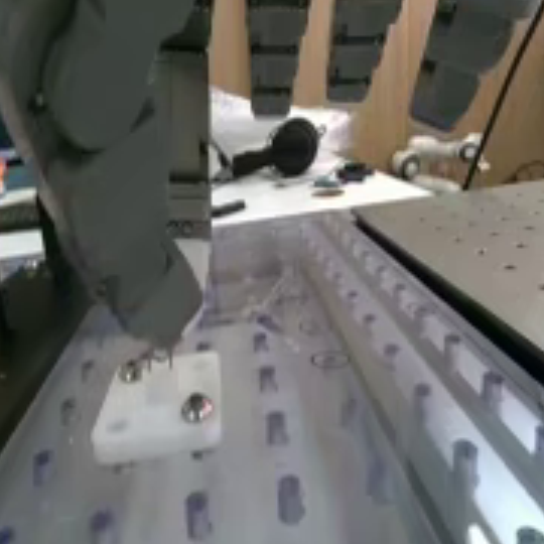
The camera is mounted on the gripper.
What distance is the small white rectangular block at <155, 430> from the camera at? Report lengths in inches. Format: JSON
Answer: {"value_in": 5.0}
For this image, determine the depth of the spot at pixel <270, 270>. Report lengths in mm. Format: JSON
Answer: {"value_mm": 255}
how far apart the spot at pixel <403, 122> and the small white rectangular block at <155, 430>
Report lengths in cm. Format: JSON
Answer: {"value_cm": 277.4}
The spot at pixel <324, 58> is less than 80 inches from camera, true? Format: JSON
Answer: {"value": false}
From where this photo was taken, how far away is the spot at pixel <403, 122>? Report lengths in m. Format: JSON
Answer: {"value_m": 2.649}
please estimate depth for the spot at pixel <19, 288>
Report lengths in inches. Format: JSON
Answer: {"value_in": 9.7}
